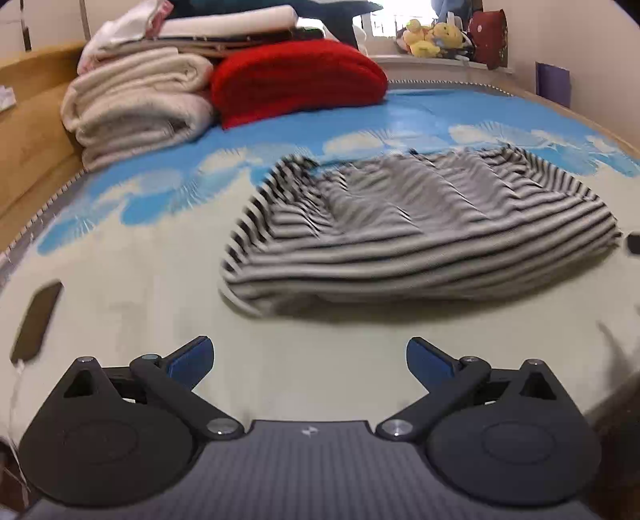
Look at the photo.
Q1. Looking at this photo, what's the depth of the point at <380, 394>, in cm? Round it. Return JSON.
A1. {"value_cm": 20}

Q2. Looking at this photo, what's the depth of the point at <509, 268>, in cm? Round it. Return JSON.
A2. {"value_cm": 22}

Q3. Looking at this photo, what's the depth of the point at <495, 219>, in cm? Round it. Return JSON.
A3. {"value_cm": 22}

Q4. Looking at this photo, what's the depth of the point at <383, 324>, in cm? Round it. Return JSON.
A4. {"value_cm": 25}

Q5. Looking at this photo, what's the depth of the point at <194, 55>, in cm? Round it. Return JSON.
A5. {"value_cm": 75}

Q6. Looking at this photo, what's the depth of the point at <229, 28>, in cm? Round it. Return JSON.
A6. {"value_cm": 74}

